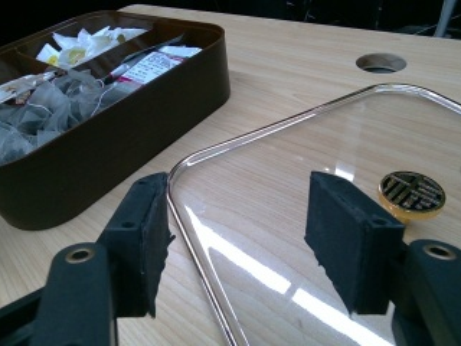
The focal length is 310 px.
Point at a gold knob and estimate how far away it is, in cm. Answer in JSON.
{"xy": [412, 195], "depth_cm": 17.1}
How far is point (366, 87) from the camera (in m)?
0.308
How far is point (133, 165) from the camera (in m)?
0.258
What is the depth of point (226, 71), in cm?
31.3
